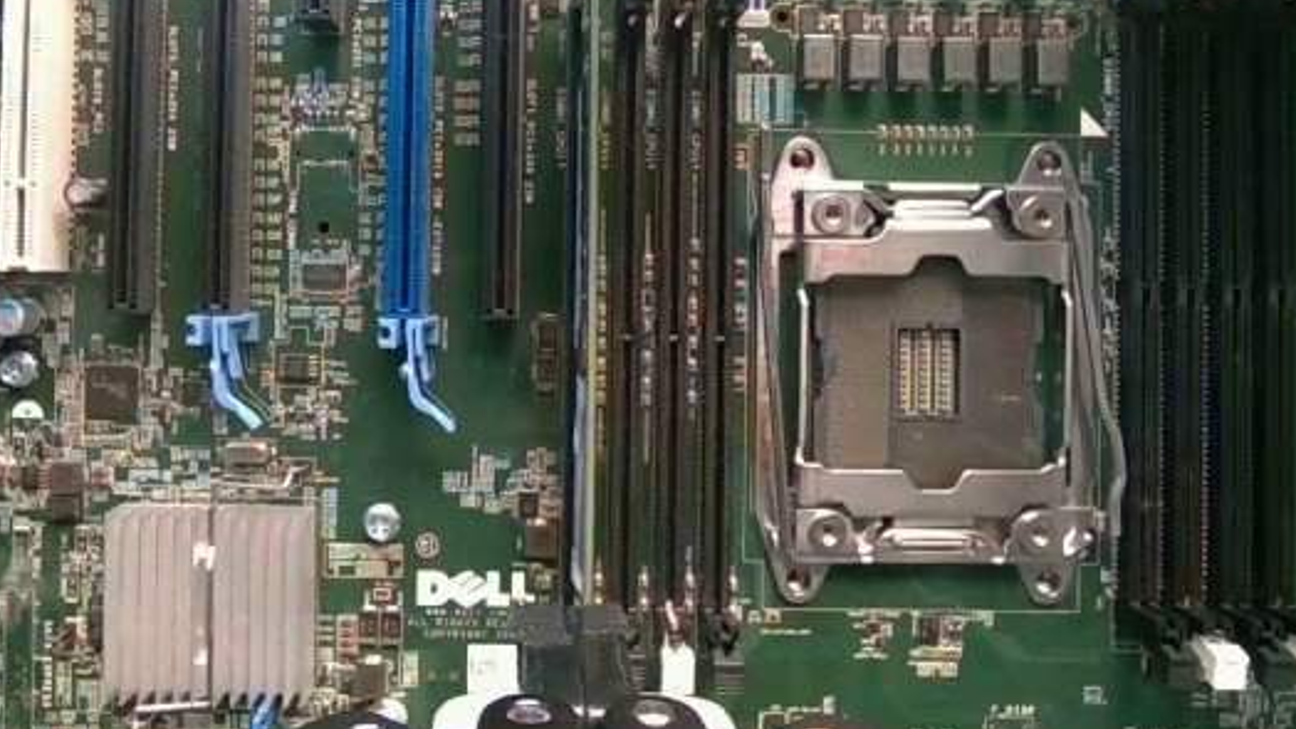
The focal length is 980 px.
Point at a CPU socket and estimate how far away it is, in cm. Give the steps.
Location: (918, 428)
Edges: (926, 563), (929, 185)
Apparent span = √((929 − 926)² + (563 − 185)²) = 378 px
Physical span ≈ 8.4 cm
Depth = focal length × physical span / apparent span = 980 × 8.4 / 378 = 21.8 cm
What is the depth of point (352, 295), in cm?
22.0
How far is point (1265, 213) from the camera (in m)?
0.217
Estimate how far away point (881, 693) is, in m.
0.218
